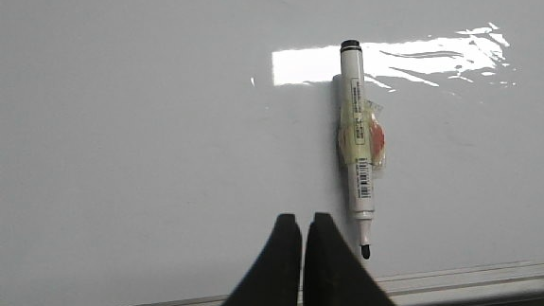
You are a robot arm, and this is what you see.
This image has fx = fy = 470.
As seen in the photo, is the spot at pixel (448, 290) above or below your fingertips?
below
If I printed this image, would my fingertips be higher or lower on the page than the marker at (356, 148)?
lower
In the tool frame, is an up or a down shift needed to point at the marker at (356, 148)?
down
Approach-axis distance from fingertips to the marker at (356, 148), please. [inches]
6.4 in
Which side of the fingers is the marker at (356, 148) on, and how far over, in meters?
right by 0.035 m
